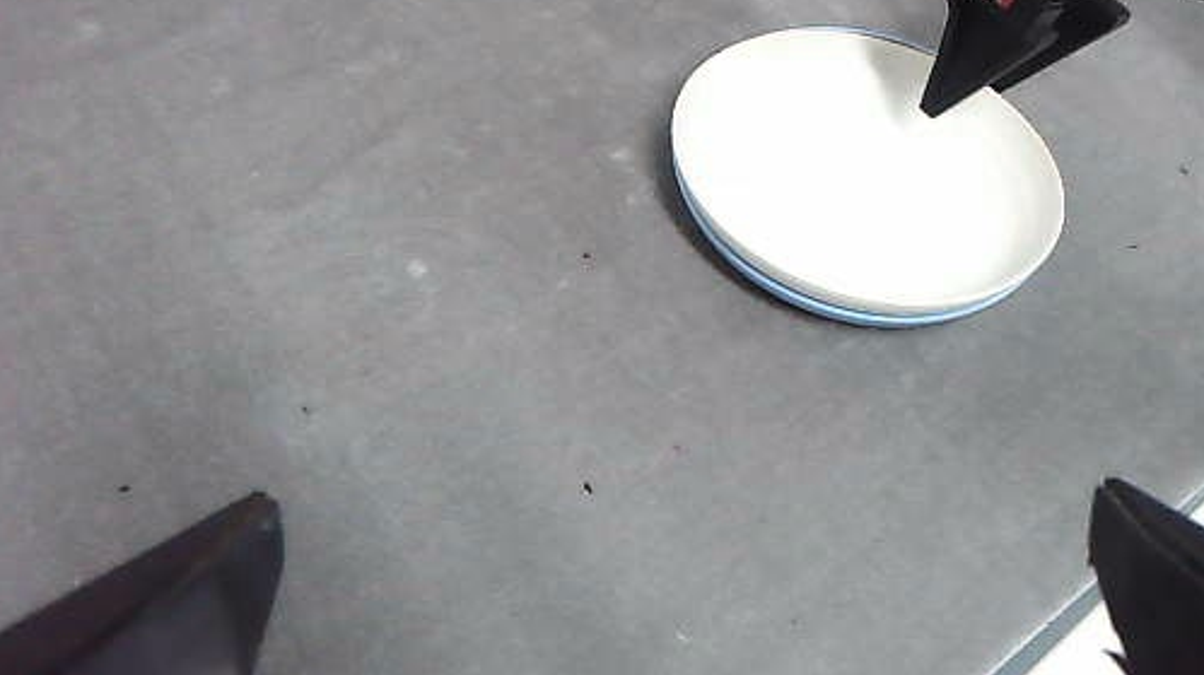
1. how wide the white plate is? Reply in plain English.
Just about 199 millimetres.
